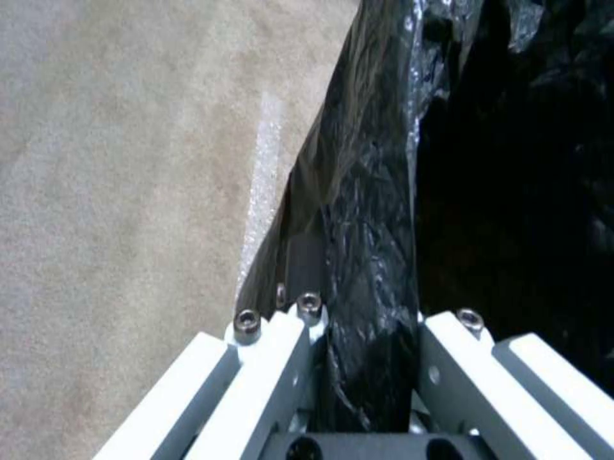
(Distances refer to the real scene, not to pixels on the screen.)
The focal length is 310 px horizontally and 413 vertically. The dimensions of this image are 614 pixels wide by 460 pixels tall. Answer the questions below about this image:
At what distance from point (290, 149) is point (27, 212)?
0.446m

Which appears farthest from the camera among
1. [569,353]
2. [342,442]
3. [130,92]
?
[130,92]

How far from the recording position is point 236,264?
1.716 feet

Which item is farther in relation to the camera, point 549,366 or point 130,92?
point 130,92

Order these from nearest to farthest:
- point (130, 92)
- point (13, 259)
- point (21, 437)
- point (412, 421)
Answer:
point (412, 421) < point (21, 437) < point (13, 259) < point (130, 92)

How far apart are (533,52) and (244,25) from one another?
28.10 inches

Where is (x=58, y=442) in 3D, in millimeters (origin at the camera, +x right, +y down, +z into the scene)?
(-280, 181, 349)

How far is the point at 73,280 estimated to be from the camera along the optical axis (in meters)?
0.407

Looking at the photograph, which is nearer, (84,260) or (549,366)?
(549,366)

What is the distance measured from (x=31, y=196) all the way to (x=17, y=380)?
18.0cm

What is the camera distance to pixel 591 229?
19.2 cm

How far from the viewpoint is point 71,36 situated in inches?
21.02

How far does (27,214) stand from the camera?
0.409 meters

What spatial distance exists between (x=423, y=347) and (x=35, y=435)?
446mm

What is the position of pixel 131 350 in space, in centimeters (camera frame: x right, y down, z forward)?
(-23.3, 12.1, 41.1)

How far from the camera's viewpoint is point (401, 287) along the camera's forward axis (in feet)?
0.286

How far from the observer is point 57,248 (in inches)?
16.17

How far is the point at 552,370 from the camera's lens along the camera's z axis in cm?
7.0

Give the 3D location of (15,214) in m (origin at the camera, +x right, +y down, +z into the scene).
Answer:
(-0.380, -0.013, 0.403)

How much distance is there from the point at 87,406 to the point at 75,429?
0.020 m

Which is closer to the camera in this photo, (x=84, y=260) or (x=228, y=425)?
(x=228, y=425)

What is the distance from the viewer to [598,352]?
19.8 centimetres
